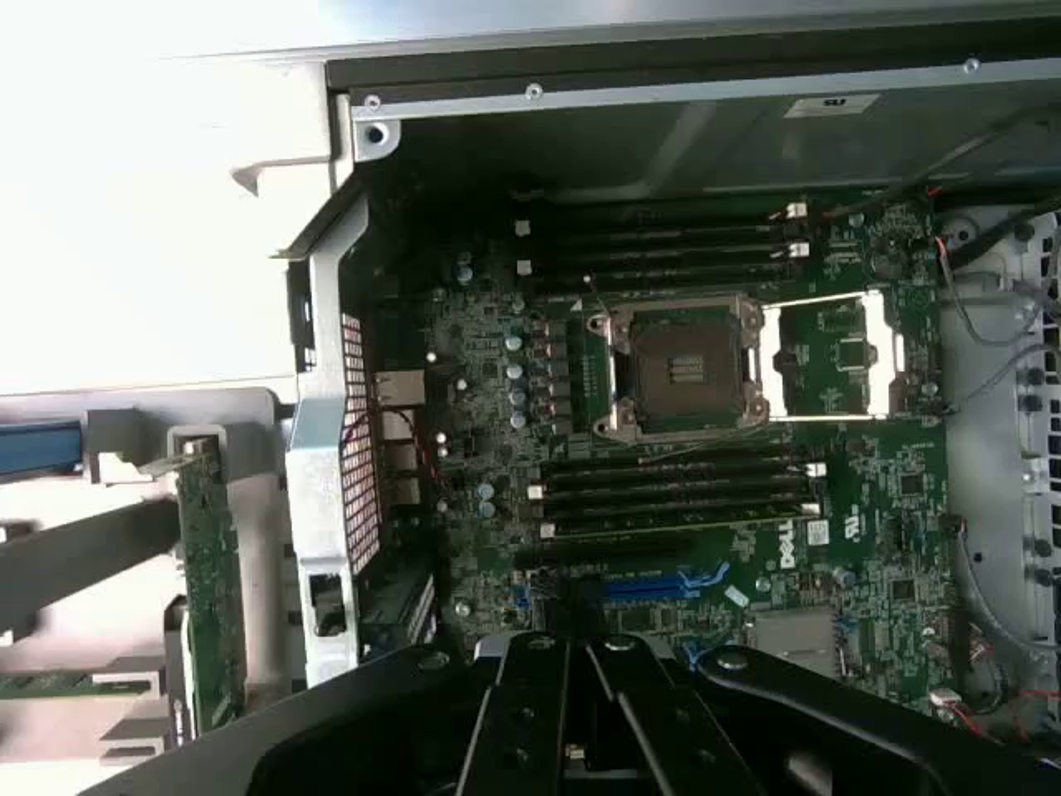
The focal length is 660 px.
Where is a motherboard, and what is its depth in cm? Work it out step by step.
Pixel: (668, 418)
Edges: (387, 469), (944, 449)
Size in pixels = √((944 - 387)² + (469 - 449)²) = 557 px
True size ≈ 30.4 cm
Depth = focal length · true size / size in pixels = 660 · 30.4 / 557 = 36.0 cm
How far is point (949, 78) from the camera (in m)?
0.206
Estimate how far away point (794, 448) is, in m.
0.353
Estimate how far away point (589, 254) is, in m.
0.349
